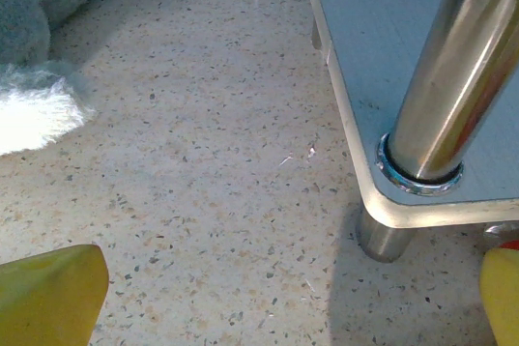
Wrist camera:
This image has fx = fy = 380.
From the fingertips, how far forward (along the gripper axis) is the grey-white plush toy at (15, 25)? approx. 12 cm
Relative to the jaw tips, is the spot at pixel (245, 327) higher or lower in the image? lower
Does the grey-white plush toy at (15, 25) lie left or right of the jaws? left
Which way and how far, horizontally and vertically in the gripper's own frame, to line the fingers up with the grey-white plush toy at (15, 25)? 14 cm left and 4 cm up
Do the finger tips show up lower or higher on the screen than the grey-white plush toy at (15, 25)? lower
